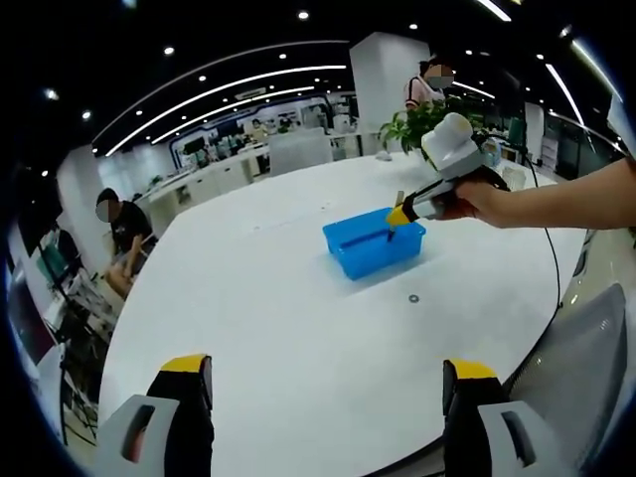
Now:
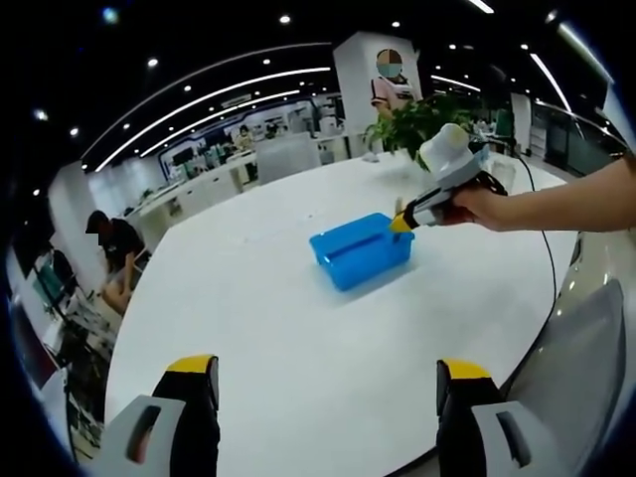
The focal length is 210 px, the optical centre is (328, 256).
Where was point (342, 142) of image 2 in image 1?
[354, 140]
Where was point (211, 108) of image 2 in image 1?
[224, 100]
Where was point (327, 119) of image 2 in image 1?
[341, 117]
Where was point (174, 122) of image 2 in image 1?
[187, 111]
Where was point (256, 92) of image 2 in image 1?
[271, 86]
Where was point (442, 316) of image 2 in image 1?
[449, 312]
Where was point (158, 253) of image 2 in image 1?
[165, 239]
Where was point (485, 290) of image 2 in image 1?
[491, 290]
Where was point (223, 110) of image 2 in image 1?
[236, 102]
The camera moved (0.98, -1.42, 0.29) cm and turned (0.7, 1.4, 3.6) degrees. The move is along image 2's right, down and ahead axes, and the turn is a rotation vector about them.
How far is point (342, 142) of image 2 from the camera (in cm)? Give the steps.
Match in image 1: (354, 140)
Lens distortion: too large to triangulate
Depth by eye ≈ 318.4 cm
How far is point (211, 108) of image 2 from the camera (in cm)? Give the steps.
Match in image 1: (224, 100)
Lens distortion: too large to triangulate
Depth by eye ≈ 347.0 cm
